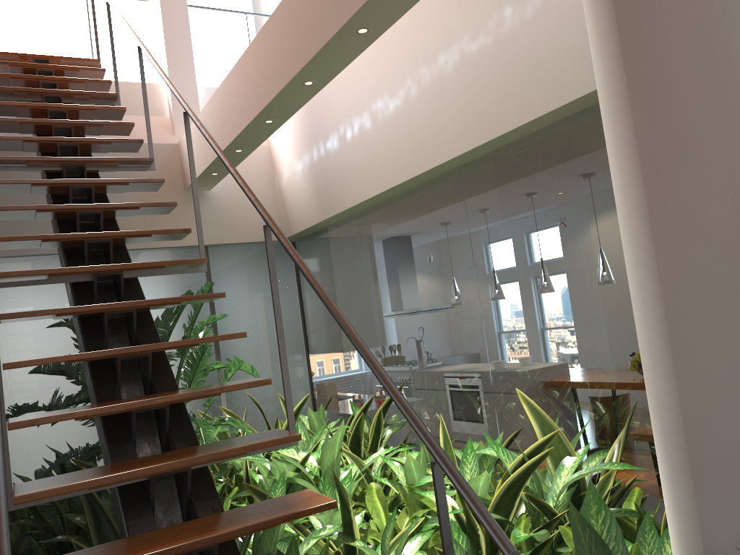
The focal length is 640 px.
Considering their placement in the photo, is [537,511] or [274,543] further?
[537,511]

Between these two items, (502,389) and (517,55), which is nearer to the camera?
(517,55)

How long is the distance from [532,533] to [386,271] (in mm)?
2421

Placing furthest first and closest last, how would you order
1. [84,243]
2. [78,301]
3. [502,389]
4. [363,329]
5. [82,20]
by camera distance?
[82,20] > [363,329] > [502,389] > [84,243] > [78,301]

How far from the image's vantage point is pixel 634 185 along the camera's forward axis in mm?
1425

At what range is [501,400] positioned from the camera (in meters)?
3.35

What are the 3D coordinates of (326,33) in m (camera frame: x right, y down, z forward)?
(-0.19, -1.05, 2.76)

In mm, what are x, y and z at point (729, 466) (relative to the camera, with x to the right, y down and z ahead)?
(732, 385, 1304)

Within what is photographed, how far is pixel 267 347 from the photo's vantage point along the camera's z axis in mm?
5327

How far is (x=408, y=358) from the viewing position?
410 cm

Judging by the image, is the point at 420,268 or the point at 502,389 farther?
the point at 420,268

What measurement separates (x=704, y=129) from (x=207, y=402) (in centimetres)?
312

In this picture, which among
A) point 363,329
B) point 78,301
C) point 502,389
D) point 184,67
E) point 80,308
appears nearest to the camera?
point 80,308

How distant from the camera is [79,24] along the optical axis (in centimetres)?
617

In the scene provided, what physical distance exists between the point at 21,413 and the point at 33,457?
1.50 metres

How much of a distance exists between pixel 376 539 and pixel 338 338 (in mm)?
2499

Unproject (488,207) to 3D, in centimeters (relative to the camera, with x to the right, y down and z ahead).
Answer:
(61, -36, 332)

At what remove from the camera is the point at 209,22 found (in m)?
6.83

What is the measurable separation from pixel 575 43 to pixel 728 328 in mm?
1627

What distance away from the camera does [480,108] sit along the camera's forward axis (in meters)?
3.08

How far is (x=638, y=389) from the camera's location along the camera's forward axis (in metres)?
2.61

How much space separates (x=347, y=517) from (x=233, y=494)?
113 centimetres

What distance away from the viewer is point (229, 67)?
271 inches
